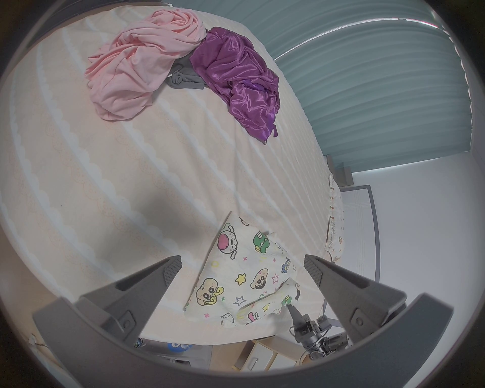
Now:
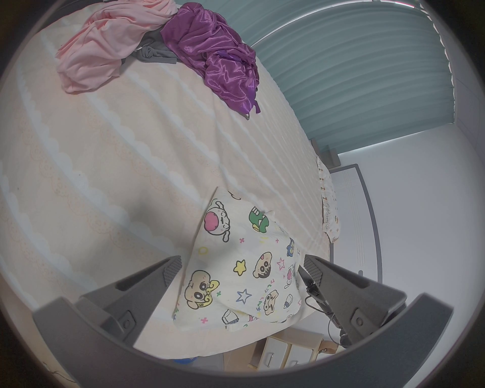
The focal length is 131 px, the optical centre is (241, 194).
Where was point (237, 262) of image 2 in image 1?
[239, 275]
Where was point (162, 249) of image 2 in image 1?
[184, 259]
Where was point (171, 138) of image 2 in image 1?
[197, 169]
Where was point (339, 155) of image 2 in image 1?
[352, 174]
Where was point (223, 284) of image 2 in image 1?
[226, 290]
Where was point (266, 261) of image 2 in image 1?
[263, 276]
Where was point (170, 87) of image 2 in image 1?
[197, 117]
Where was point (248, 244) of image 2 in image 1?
[249, 262]
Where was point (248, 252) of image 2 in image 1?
[248, 268]
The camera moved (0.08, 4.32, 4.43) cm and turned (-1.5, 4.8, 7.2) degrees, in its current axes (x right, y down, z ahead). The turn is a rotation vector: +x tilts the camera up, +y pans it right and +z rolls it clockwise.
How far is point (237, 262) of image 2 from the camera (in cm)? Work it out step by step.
Match in image 1: (239, 275)
Lens distortion: too large to triangulate
Depth by eye ≈ 15.9 cm
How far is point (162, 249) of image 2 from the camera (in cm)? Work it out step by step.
Match in image 1: (184, 259)
Lens distortion: too large to triangulate
Depth by eye ≈ 12.8 cm
